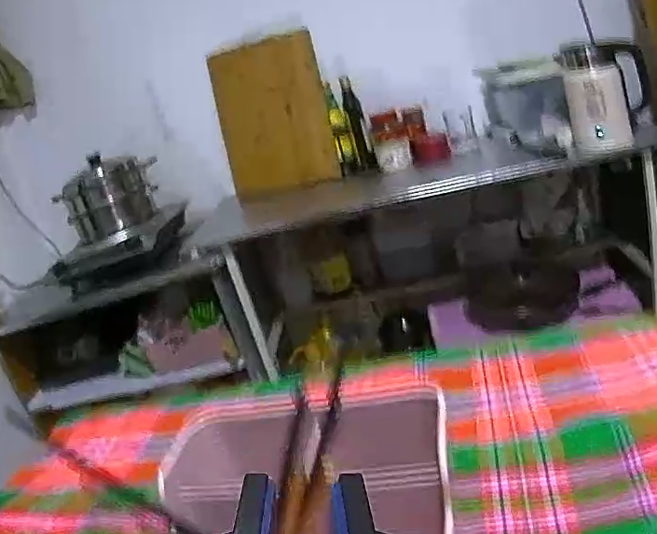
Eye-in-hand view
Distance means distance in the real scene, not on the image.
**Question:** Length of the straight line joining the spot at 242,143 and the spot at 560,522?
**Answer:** 1.43 metres

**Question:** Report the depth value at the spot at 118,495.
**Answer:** 0.49 metres

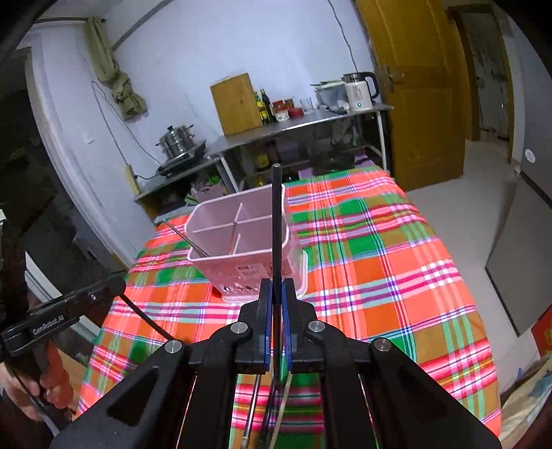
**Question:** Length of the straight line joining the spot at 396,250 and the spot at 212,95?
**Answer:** 1.61 metres

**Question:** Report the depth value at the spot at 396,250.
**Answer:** 0.29 metres

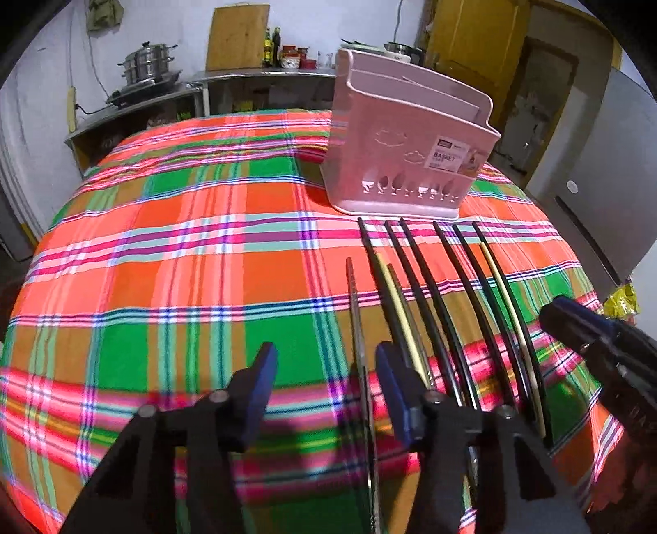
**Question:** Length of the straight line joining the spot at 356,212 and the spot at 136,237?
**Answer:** 0.19 metres

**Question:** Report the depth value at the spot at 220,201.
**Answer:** 0.20 metres

